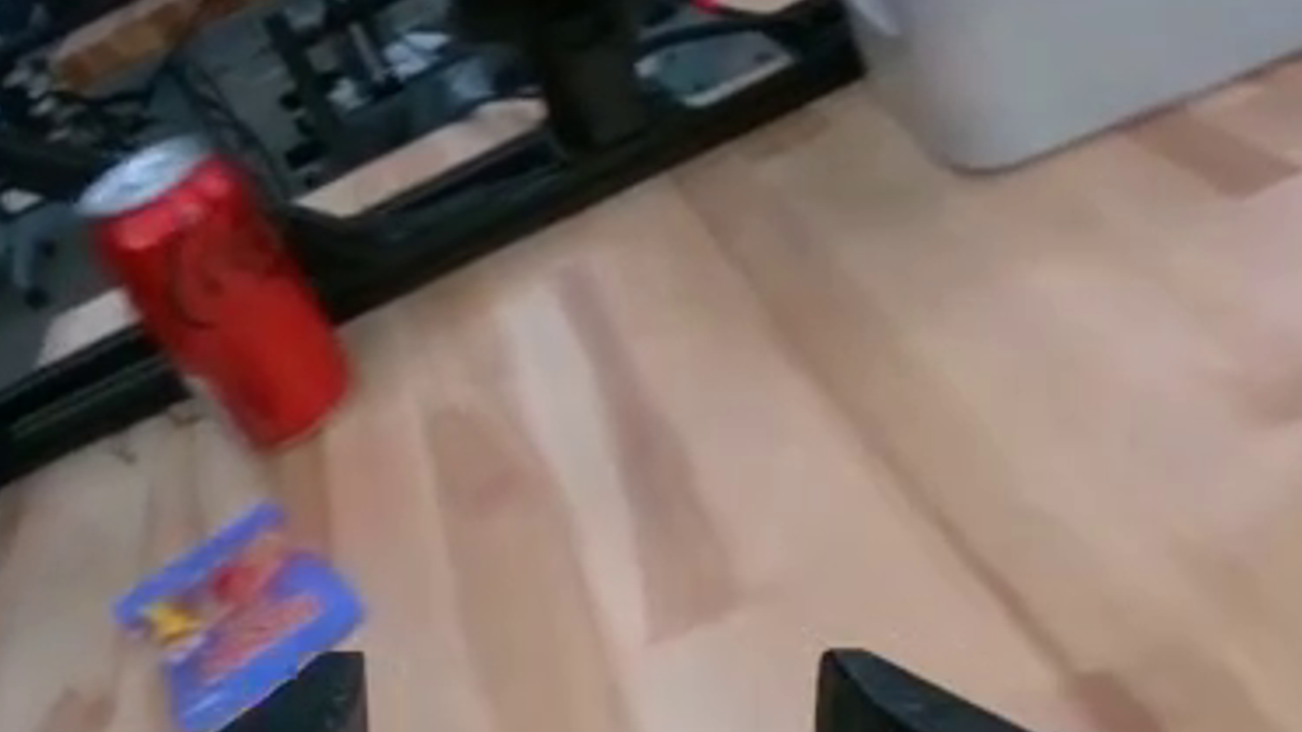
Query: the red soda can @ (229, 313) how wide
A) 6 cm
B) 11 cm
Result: A) 6 cm
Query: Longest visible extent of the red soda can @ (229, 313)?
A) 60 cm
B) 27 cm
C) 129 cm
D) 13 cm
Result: D) 13 cm
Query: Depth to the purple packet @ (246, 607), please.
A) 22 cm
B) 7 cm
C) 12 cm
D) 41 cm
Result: D) 41 cm
